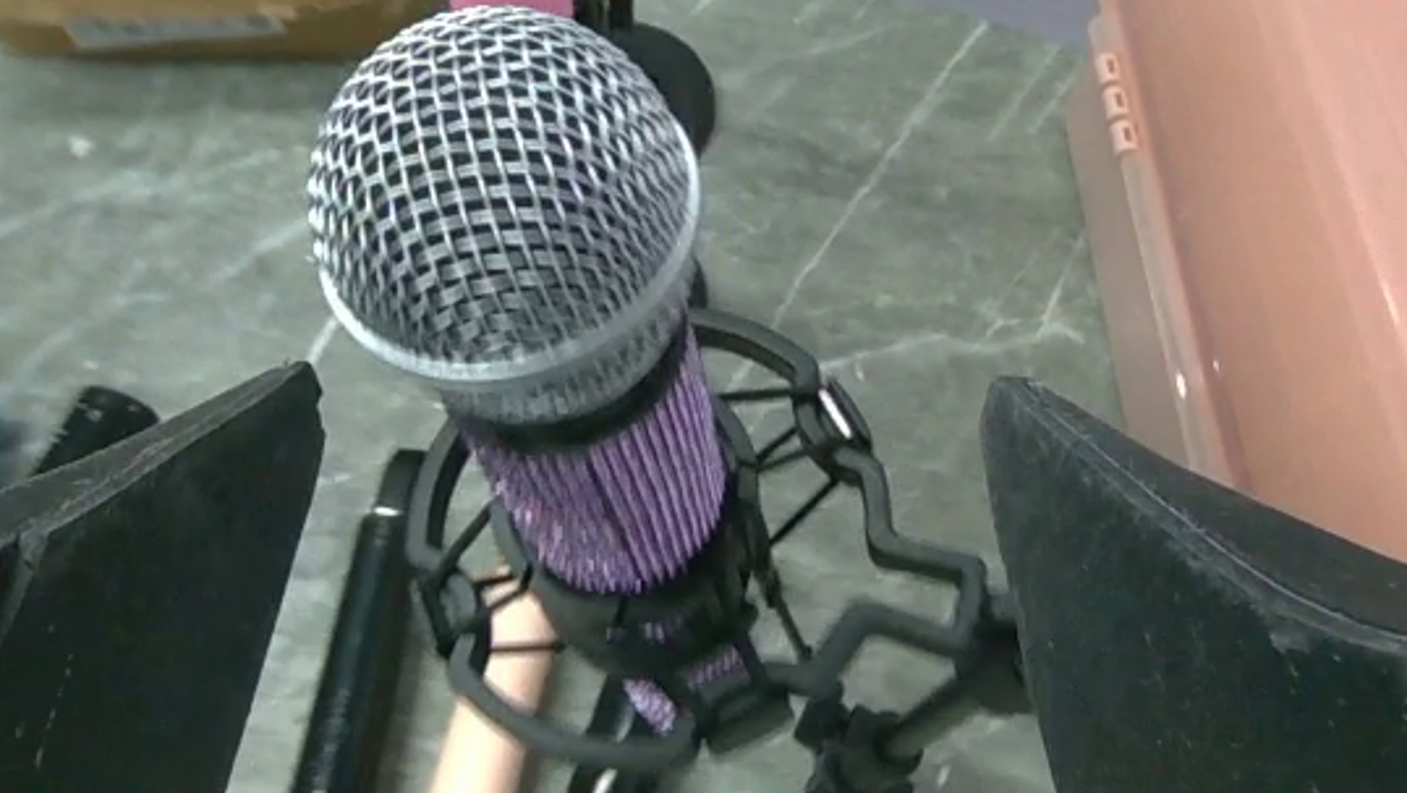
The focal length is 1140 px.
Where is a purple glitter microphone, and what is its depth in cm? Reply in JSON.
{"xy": [503, 176], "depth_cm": 13.2}
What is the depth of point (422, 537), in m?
0.226
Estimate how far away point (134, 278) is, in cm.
58.0
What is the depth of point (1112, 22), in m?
0.549
